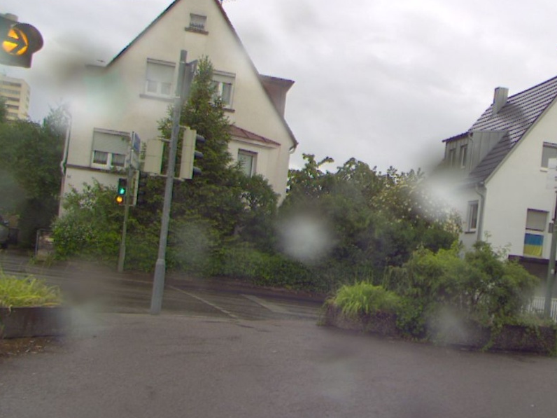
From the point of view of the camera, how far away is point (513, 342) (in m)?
11.5

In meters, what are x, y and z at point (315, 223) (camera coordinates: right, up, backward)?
(1.35, -0.49, -24.46)

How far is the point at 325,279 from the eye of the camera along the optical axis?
2468 cm

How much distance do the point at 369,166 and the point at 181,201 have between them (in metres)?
22.0

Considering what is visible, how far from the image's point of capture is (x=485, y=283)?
1135 centimetres

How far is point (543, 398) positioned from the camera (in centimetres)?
686

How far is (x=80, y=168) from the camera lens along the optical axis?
26.6 metres

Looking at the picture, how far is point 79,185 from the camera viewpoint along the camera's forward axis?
87.3 ft

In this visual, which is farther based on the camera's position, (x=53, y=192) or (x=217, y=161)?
(x=53, y=192)

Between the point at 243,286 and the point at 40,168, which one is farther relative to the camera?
the point at 40,168

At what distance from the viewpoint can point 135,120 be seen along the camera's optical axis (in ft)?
88.6

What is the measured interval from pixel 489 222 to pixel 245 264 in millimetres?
11322

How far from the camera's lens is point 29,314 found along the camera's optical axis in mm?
7656

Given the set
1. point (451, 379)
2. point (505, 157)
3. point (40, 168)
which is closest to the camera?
point (451, 379)

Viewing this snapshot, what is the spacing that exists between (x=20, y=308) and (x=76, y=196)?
16.7m

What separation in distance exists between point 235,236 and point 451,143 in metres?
14.6

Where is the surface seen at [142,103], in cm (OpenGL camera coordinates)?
(-500, 378, -2709)

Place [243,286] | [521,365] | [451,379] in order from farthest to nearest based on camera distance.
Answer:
[243,286] > [521,365] > [451,379]

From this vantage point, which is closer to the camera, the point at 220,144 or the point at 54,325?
the point at 54,325

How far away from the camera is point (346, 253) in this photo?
2491 cm

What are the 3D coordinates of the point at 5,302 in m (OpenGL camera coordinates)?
(-2.82, -0.95, -7.60)

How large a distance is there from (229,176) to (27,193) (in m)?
9.83

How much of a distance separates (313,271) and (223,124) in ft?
22.4
